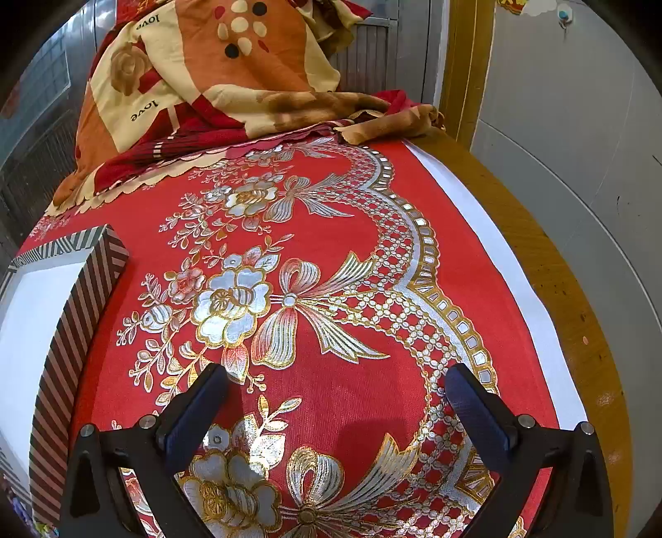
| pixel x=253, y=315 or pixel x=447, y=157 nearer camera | pixel x=253, y=315 |
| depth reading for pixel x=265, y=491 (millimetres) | 81 |
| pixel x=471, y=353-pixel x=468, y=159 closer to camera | pixel x=471, y=353 |
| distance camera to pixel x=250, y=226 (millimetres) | 175 |
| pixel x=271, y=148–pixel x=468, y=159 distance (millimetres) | 239 |
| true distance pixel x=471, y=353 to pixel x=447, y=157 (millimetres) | 239 |
